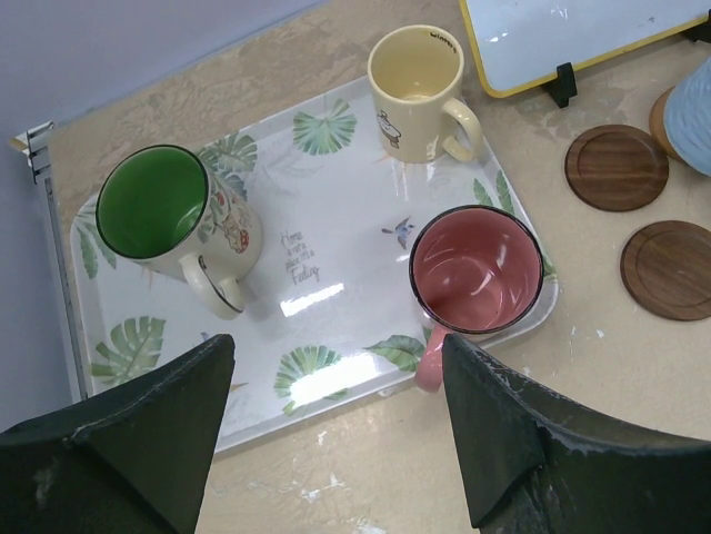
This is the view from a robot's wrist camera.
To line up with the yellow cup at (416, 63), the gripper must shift right.
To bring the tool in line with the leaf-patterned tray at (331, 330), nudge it left.
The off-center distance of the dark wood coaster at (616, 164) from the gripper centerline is twenty-five centimetres right.
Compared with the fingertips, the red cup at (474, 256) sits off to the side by eleven centimetres right.
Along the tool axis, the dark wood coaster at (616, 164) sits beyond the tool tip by twenty-six centimetres.
